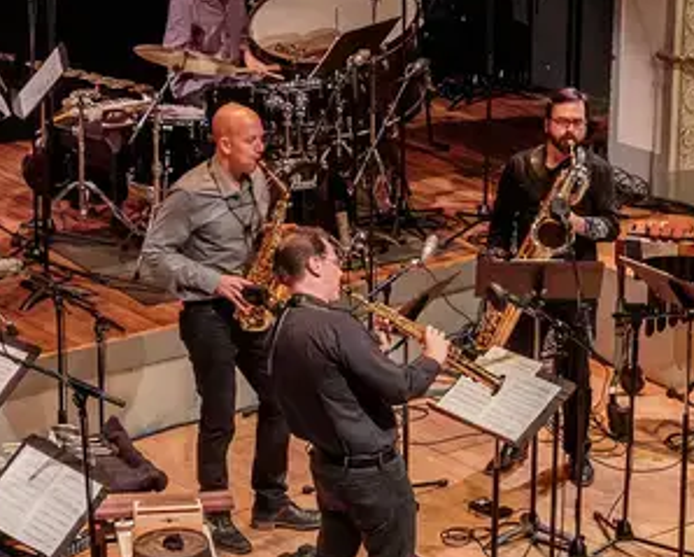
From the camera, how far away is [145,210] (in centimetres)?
1119

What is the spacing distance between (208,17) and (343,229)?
1.85m

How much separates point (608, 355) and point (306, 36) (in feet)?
7.07

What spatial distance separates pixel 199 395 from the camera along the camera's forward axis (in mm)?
9008

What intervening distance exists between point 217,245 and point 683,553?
2.06 meters

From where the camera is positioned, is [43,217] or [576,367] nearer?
[576,367]

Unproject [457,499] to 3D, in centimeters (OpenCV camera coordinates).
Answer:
(45, 89, 881)

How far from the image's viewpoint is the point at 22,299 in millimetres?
10135

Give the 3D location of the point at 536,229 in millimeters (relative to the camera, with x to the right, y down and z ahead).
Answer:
(710, -183, 8175)

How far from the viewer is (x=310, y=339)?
6.53 m

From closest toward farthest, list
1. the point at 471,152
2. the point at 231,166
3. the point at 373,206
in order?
the point at 231,166
the point at 373,206
the point at 471,152

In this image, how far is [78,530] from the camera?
6147 millimetres

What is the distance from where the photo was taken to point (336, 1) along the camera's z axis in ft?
35.5

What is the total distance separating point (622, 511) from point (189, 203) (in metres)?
2.15

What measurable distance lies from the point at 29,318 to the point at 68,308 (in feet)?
0.61

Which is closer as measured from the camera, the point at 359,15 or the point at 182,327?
the point at 182,327

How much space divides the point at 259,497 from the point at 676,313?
182cm

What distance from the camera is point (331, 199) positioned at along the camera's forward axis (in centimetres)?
1066

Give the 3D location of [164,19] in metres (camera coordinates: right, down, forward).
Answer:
(-1.11, -1.57, 13.25)

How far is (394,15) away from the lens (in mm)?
10909

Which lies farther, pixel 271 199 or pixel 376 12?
pixel 376 12

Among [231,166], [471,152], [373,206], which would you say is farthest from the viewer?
[471,152]

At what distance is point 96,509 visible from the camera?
6401 millimetres
